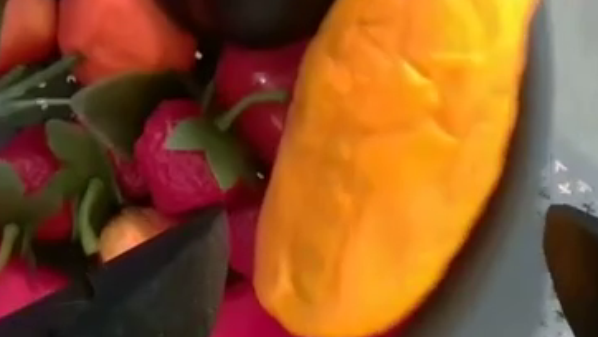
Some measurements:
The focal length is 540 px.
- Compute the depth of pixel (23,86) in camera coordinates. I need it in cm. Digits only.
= 15.7
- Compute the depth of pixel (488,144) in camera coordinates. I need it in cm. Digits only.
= 12.4
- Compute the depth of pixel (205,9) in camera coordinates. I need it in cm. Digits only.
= 13.6
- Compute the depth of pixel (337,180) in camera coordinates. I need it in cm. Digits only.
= 12.2
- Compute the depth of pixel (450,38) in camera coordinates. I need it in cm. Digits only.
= 11.3
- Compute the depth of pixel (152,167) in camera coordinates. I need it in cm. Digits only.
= 15.1
